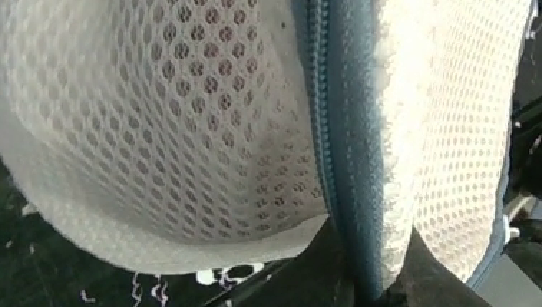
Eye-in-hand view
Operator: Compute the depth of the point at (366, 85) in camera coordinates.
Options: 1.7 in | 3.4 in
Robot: 3.4 in
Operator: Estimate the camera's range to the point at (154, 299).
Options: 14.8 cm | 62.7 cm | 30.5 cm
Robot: 30.5 cm
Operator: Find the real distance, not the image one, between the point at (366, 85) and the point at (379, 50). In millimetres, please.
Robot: 5 mm
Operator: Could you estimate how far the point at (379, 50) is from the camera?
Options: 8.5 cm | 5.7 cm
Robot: 8.5 cm
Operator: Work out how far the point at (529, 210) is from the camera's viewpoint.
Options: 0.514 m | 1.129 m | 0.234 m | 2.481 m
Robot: 0.514 m
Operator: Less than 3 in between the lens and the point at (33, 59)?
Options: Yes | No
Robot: No
